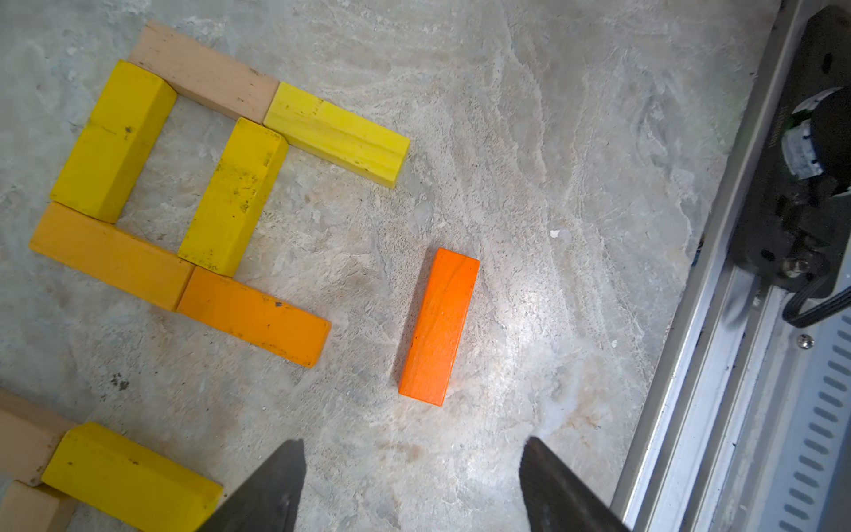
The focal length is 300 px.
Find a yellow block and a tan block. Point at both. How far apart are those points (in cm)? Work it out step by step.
Yellow block: at (107, 158), depth ≈ 17.8 cm
Tan block: at (205, 74), depth ≈ 19.0 cm
Offset across the image ≈ 7.4 cm
Depth offset = 19.0 - 17.8 = 1.2 cm
Distance = sqrt(offset across the image^2 + depth offset^2) = sqrt(7.4^2 + 1.2^2) = 7.5 cm
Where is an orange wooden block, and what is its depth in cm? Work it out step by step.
Position in the image: (444, 307)
Edge pixels: (417, 320), (461, 332)
Size in the image = sqrt((461 - 417)^2 + (332 - 320)^2) = 46 px
Actual size ≈ 2.8 cm
Distance from the camera = focal length * actual size / size in the image = 300 * 2.8 / 46 = 18.3 cm
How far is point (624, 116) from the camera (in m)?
0.220
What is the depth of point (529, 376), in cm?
20.0
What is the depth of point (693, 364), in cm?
20.8
